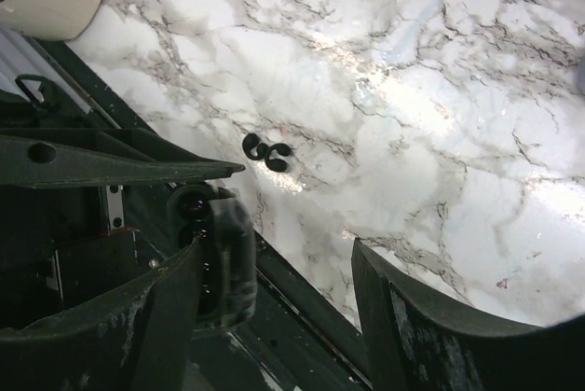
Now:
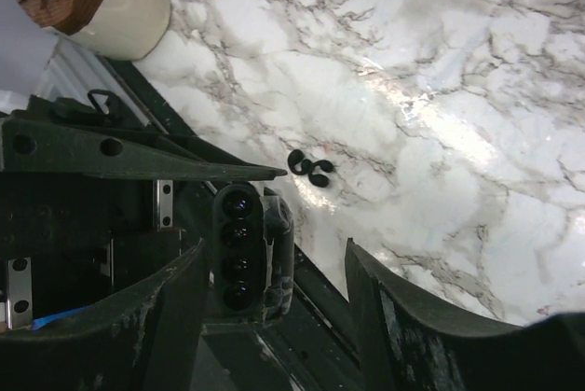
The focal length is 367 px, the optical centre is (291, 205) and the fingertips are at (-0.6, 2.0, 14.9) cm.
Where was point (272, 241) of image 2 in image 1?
[229, 247]
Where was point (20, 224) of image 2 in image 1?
out of view
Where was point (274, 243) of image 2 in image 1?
[230, 248]
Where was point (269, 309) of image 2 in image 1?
[229, 316]
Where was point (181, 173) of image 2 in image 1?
[127, 176]
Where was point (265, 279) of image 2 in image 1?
[222, 286]
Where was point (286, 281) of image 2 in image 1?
[246, 286]
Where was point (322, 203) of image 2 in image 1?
[281, 189]
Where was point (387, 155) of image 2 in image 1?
[344, 135]
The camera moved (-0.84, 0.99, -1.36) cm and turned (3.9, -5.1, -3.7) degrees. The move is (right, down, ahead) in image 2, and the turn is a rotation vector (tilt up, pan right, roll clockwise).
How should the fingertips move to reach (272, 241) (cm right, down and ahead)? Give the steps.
Match in image 1: (229, 247)
Lens distortion: small
With the camera's turn undone = (229, 247) rotated by (-3.9, 5.1, 3.7) degrees = (258, 269)
Disparity in y = 269 − 241 = 28 px
Pixels from centre = 269 − 205 = 64 px
Depth = (focal length × move down − pixels from centre × move ahead) / disparity = (367 × 0.99 − 64 × (-1.36)) / 28 = (363.33 − (-87.04)) / 28 = 450.37 / 28 = 16.1 cm
Right of the camera = (x − centre x) × depth / focal length = (272 − 291) × 16.1 / 367 = -0.8 cm
Down from the camera = (y − centre y) × depth / focal length = (241 − 205) × 16.1 / 367 = 1.6 cm
Offset = (right, down, depth) − fingertips = (-0.8, 1.6, 16.1) − (-0.6, 2.0, 14.9) = (-0.2, -0.4, 1.2) cm
Between the fingers? maybe
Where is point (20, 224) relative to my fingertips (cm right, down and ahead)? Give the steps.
Match in image 1: out of view, so can't triangulate
Depth by eye ≈ 15.9 cm
Right of the camera ≈ -11.9 cm
Down from the camera ≈ 0.8 cm
Offset = (right, down, depth) − fingertips = (-11.9, 0.8, 15.9) − (-0.6, 2.0, 14.9) = (-11.3, -1.2, 1.0) cm
Between the fingers? no
